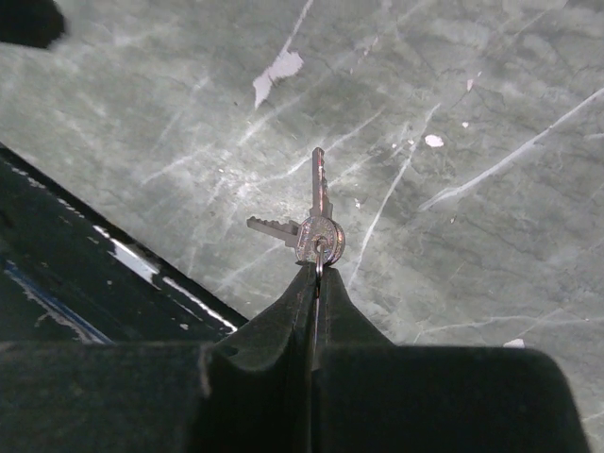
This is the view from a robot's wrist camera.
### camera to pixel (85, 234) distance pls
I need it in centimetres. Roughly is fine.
26 centimetres

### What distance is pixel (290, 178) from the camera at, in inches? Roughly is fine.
8 inches

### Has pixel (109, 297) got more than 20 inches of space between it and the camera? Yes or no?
no

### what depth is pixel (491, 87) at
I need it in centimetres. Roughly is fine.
17 centimetres

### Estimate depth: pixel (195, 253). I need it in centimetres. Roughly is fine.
23 centimetres

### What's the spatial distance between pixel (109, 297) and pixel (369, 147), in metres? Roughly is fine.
0.18 metres

